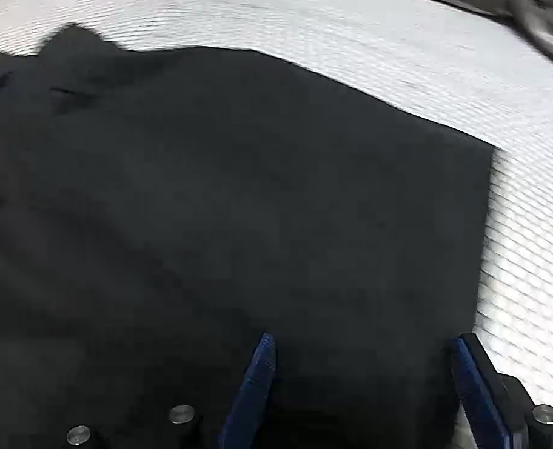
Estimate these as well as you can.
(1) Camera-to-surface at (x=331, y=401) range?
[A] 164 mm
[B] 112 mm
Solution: [B] 112 mm
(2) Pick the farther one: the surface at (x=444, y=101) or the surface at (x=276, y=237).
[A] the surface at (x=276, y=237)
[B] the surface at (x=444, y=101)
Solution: [B] the surface at (x=444, y=101)
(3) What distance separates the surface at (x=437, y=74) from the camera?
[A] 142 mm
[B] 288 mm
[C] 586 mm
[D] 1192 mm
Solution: [B] 288 mm
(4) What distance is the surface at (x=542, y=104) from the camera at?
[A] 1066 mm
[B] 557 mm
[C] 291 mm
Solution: [C] 291 mm
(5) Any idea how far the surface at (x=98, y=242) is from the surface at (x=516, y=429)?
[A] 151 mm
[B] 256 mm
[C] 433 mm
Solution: [A] 151 mm
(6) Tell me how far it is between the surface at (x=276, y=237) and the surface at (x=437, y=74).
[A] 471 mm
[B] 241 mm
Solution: [B] 241 mm
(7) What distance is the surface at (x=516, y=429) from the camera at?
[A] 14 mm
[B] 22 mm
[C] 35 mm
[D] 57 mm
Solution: [D] 57 mm
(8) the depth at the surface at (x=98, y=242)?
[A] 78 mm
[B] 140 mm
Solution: [B] 140 mm
